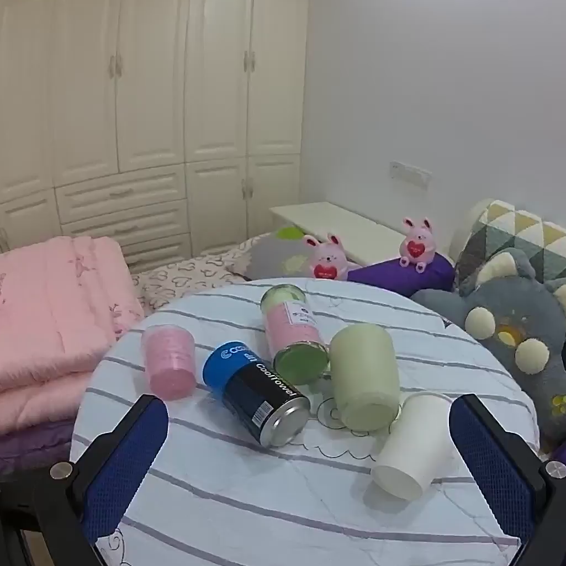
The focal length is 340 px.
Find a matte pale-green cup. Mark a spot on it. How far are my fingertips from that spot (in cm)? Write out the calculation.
Where the fingertips would meet: at (306, 388), depth ≈ 13.1 cm
Matte pale-green cup: at (361, 350), depth ≈ 36.2 cm
Forward = object depth - fingertip depth = 36.2 - 13.1 = 23.1 cm
Right of the fingertips ≈ 5.9 cm
Down from the fingertips ≈ 2.0 cm
Distance = √(forward² + right² + down²) = √(23.1² + 5.9² + 2.0²) = 23.9 cm
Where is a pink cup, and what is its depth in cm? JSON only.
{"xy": [168, 345], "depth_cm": 36.3}
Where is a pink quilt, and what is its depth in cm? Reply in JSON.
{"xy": [24, 343], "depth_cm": 63.4}
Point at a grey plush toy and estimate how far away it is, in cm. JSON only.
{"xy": [520, 318], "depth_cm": 78.4}
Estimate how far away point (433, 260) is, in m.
1.07
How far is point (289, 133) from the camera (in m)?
2.06
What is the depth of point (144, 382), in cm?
38.0
